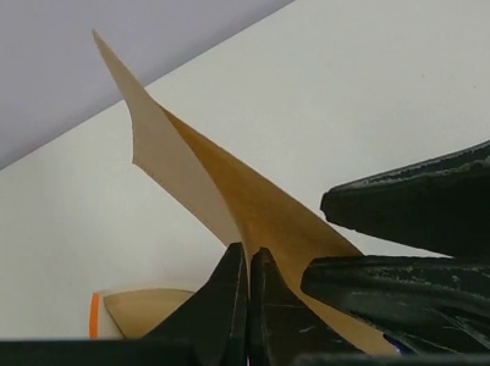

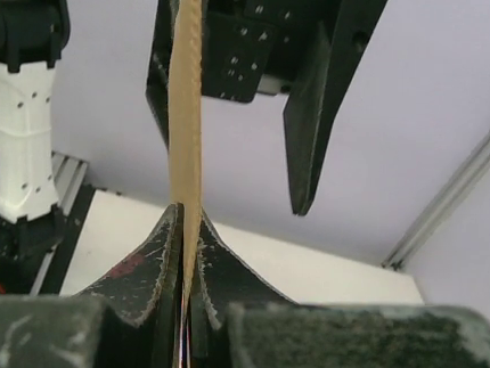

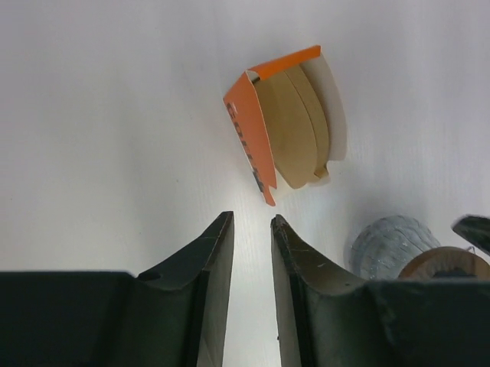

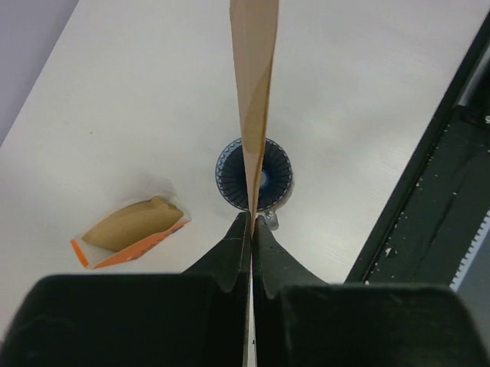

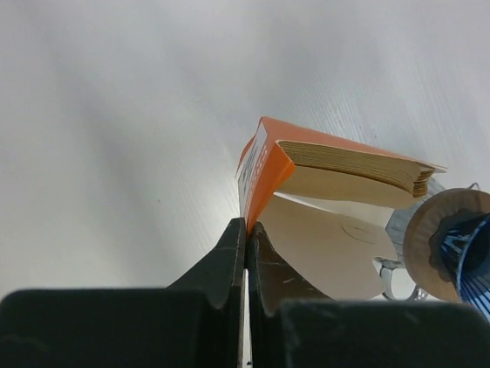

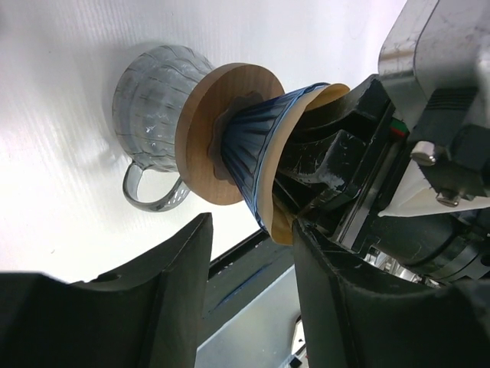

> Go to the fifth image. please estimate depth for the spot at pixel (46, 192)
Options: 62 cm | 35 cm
35 cm
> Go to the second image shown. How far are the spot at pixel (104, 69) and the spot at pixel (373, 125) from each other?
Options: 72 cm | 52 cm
52 cm
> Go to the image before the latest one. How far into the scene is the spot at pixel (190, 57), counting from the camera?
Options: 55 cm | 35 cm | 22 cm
35 cm
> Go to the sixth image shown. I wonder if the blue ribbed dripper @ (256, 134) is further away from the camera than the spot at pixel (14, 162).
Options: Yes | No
No
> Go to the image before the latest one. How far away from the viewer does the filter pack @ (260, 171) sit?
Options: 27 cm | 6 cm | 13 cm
13 cm
